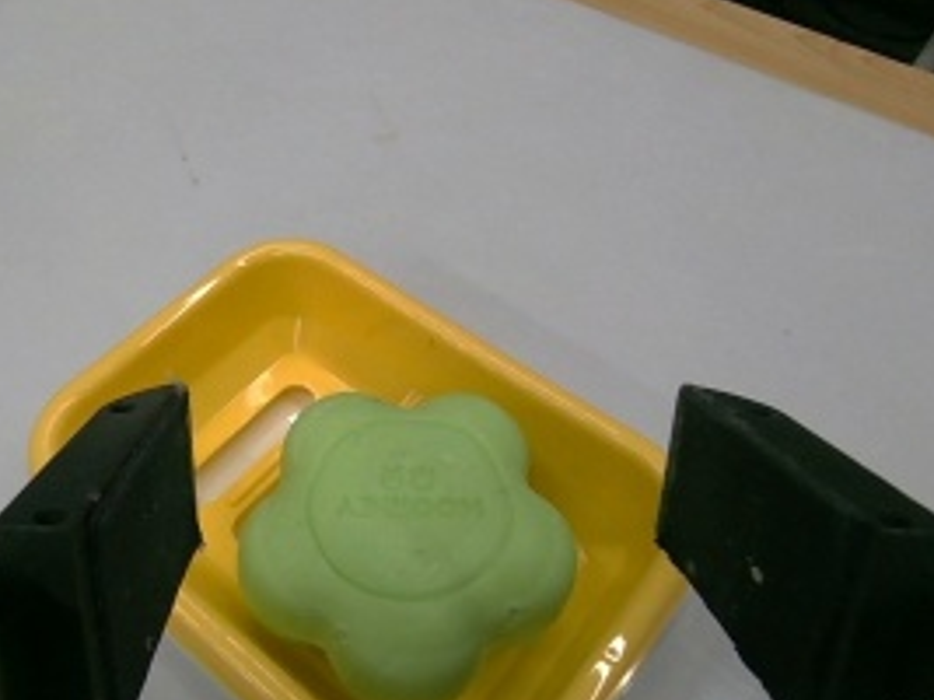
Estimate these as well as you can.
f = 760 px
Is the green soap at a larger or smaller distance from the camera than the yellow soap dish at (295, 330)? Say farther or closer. closer
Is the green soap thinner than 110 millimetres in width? Yep
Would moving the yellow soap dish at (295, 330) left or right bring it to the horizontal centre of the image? right
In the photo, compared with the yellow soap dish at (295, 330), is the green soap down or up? down
